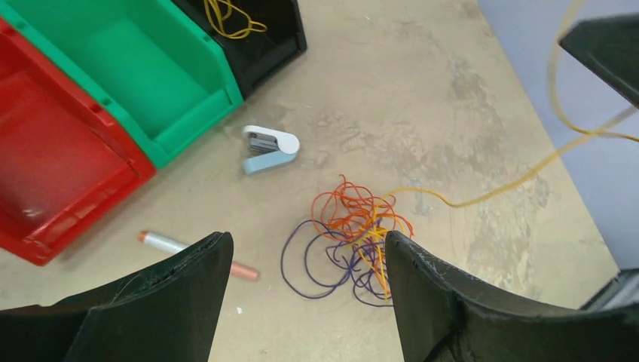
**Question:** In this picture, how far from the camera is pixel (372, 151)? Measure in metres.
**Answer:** About 0.45 m from the camera.

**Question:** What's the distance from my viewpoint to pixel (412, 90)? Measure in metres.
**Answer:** Its depth is about 0.51 m.

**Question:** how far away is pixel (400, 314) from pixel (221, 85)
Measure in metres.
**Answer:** Close to 0.31 m.

